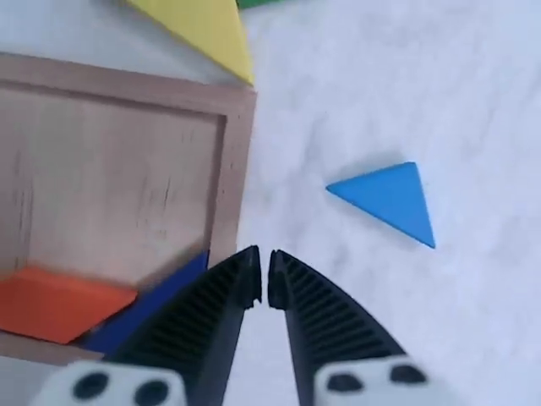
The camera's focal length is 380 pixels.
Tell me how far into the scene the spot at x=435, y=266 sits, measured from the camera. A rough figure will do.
It's about 0.16m away.
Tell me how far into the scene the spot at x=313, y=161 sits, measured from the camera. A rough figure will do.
It's about 0.15m away.
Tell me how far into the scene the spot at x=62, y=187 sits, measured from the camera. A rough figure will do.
It's about 0.15m away.
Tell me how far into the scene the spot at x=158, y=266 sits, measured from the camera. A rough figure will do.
It's about 0.16m away.
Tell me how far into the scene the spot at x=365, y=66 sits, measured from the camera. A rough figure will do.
It's about 0.15m away.
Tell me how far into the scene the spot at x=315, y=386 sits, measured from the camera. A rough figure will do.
It's about 0.07m away.
